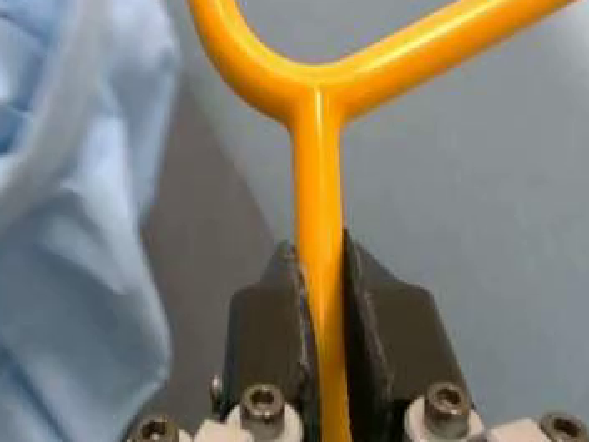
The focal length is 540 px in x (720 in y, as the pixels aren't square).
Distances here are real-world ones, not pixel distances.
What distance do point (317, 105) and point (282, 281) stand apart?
0.04 meters

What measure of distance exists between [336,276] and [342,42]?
1.114 ft

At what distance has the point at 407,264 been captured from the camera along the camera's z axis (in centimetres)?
43.8

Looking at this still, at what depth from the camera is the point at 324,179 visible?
0.14 metres

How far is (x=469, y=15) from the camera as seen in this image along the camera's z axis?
0.468 feet

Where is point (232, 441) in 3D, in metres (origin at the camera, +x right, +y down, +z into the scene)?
(-0.009, 0.024, 0.077)

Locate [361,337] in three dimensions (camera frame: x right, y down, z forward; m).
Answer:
(0.013, 0.018, 0.110)

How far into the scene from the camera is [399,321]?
0.359 feet

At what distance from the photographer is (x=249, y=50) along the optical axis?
14.2cm

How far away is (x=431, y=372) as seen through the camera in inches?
3.86

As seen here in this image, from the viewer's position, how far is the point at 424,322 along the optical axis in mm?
109

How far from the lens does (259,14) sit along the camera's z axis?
1.600 ft

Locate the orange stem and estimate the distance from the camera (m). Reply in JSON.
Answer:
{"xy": [319, 214], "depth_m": 0.133}
